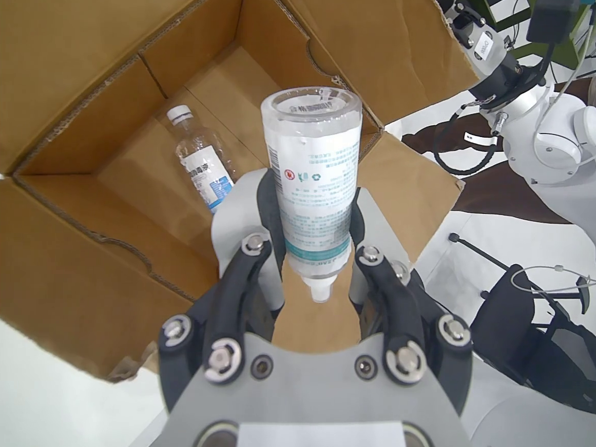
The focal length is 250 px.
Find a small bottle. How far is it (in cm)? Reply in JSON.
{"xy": [199, 149], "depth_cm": 31.8}
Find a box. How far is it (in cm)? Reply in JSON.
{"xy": [121, 23], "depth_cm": 18.8}
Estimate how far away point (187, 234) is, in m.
0.373
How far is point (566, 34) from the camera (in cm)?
17.8
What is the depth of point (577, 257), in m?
2.119
